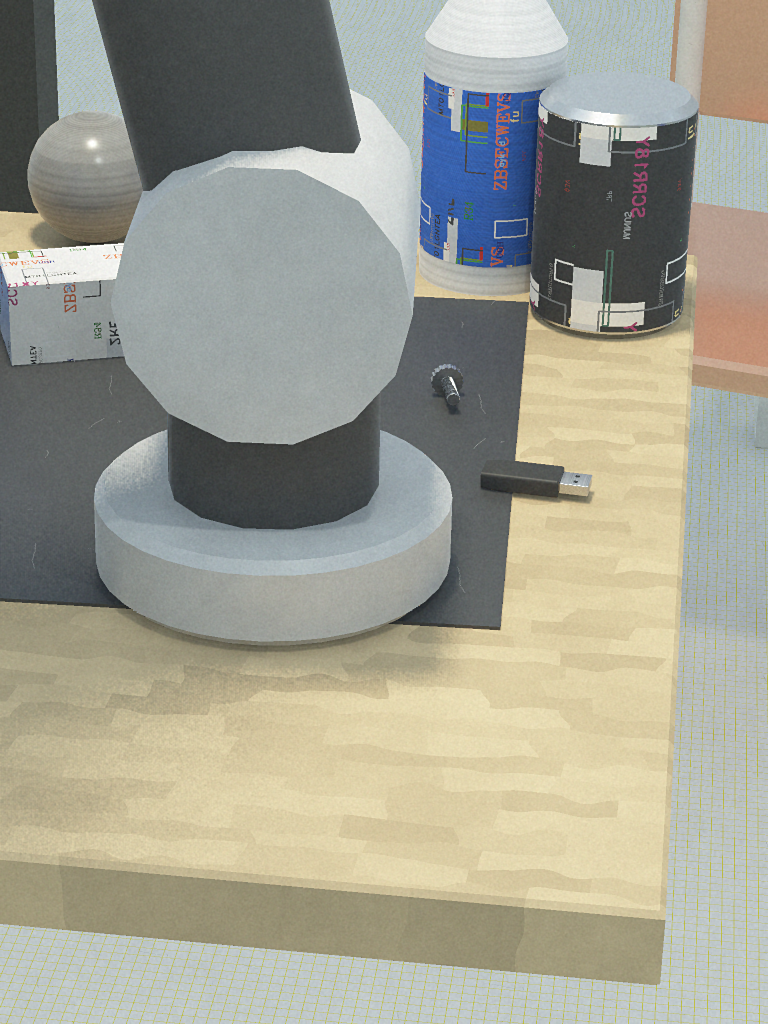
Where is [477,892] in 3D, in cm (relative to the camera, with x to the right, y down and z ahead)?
(2.9, 11.9, 79.2)

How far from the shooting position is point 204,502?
93.6 cm

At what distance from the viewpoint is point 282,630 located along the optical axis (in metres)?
0.92

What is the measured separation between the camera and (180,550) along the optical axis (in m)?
0.92

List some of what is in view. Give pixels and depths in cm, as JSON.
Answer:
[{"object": "can", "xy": [612, 204], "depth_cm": 116.2}, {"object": "ball", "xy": [85, 177], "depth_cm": 125.5}]

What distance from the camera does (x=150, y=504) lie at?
3.112 feet

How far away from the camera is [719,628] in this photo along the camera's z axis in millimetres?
2817

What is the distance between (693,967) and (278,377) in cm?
147.9

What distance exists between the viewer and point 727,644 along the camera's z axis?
2785 mm

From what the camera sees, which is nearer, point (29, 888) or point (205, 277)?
point (29, 888)

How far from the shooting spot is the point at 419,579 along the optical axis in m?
0.94

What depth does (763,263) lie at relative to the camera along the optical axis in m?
2.55

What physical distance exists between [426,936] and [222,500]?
205 millimetres

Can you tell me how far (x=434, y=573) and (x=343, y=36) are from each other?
4.05m

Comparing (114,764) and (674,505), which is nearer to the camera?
(114,764)

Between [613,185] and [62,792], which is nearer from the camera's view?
[62,792]

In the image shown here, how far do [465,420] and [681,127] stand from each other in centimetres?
17.6

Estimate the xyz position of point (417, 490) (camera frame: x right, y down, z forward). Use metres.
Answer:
(0.013, -0.008, 0.964)
